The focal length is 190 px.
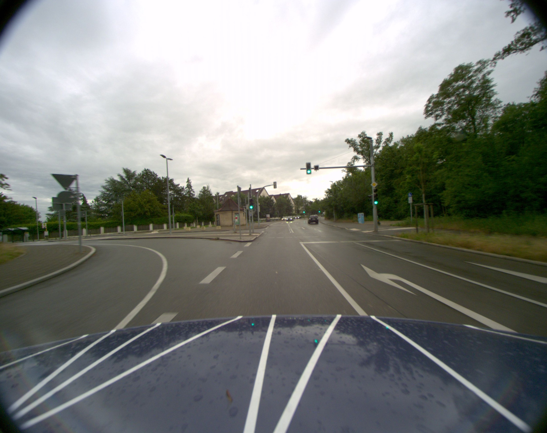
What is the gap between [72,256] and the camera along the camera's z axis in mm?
8970

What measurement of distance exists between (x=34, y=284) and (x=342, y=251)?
10.2 meters

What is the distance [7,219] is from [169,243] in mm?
47052

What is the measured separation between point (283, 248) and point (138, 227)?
4207 centimetres

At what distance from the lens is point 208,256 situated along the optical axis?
8.54 metres

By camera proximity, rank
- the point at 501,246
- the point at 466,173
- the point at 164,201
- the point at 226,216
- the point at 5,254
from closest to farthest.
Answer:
1. the point at 501,246
2. the point at 5,254
3. the point at 466,173
4. the point at 226,216
5. the point at 164,201

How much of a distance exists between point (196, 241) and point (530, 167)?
21.6 meters

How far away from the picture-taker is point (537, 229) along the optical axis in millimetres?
9427

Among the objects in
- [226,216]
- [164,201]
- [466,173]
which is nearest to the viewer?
[466,173]

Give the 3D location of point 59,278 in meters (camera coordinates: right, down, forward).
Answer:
(-6.45, 1.80, 5.77)

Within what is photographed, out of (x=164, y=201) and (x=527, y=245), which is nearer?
(x=527, y=245)

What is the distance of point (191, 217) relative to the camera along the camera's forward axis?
4749 cm

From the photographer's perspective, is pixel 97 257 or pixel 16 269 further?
pixel 97 257

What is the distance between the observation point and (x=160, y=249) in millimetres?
11060

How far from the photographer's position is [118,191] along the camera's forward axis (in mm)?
55389

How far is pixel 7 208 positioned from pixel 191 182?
34.0 m

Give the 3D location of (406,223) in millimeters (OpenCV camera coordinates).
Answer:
(12718, 499, 18509)

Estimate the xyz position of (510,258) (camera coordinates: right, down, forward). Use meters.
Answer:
(7.64, 1.27, 6.22)

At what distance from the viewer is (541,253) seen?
224 inches

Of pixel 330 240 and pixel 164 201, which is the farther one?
pixel 164 201

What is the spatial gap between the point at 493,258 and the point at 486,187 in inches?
382

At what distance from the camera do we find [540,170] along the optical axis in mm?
10658

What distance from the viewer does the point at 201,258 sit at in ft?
27.2
